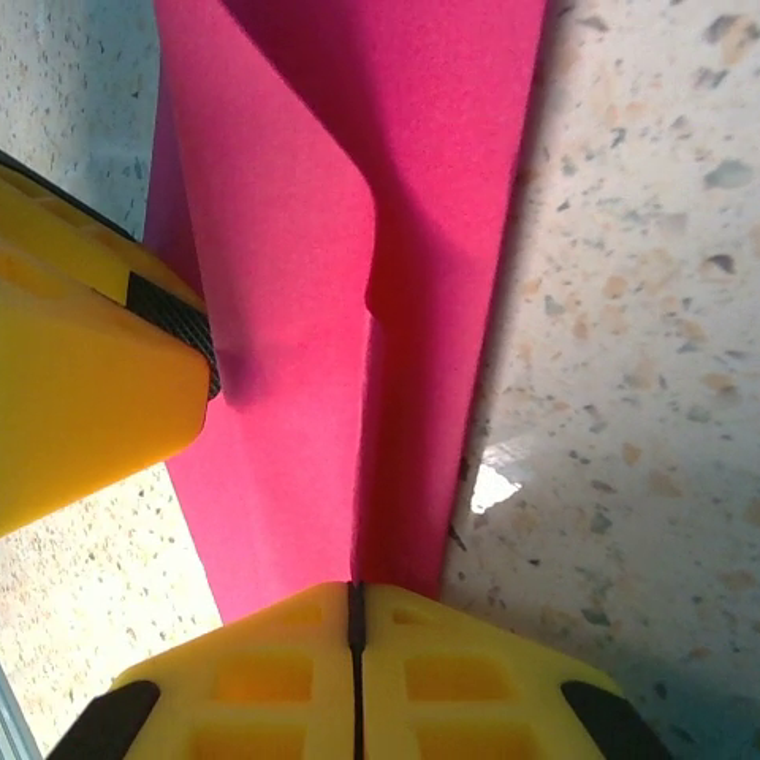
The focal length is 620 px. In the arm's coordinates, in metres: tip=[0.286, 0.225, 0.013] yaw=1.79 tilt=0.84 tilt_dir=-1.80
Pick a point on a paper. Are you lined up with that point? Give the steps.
Paper: pixel (292, 236)
Going straight down, the gripper lands at: (380, 605)
Offset right in the image ~ -0.016 m
Offset up in the image ~ 0.058 m
Image right, in the arm's axes = (cos(yaw), sin(yaw)) = (cos(1.79), sin(1.79)) = (-0.217, 0.976)
Image up, in the arm's axes = (-sin(yaw), cos(yaw)) = (-0.976, -0.217)
Move = offset right * image right + offset up * image up = -0.016 * (-0.217, 0.976) + 0.058 * (-0.976, -0.217) = (-0.053, -0.028) m
Target = tip + move = (0.286, 0.225) + (-0.053, -0.028) = (0.233, 0.197) m
Length of the move = sqrt((-0.053)**2 + (-0.028)**2) = 0.060 m
Lined up (within 0.02 m)? 0.060 >= 0.02, so no
